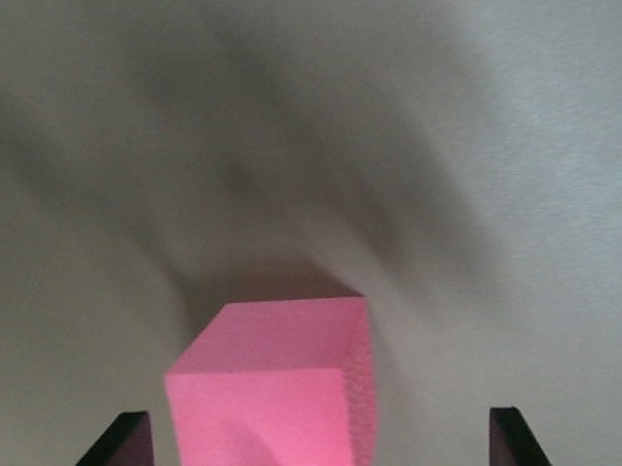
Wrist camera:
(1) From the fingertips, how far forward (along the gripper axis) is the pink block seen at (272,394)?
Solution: Ignoring sideways offset, the pink block seen at (272,394) is ahead of the fingertips along the gripper's pointing direction by 0.8in.
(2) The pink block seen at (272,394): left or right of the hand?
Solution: To bring the tool in line with the pink block seen at (272,394), nudge it left.
